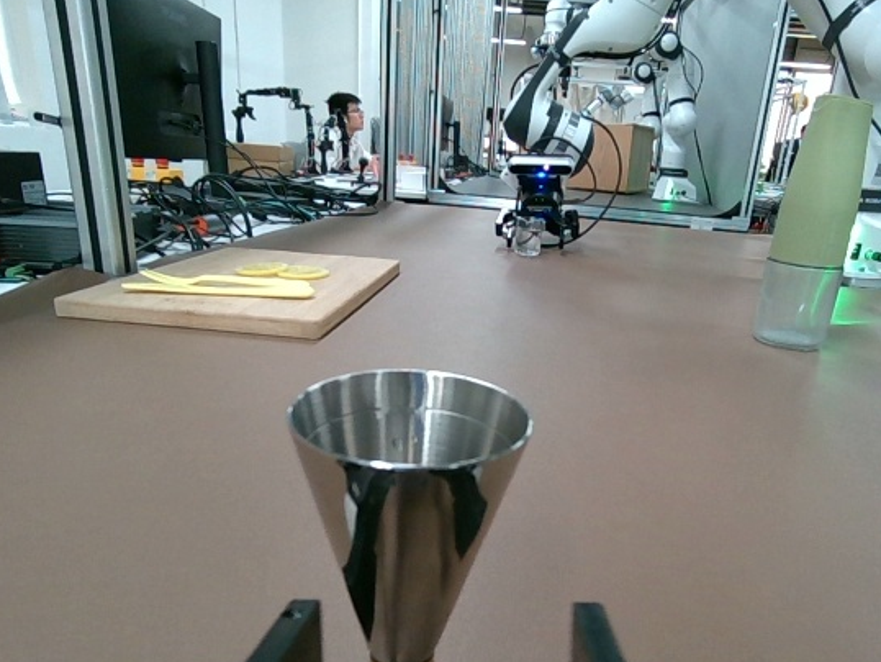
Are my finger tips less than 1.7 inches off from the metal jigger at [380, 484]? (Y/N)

N

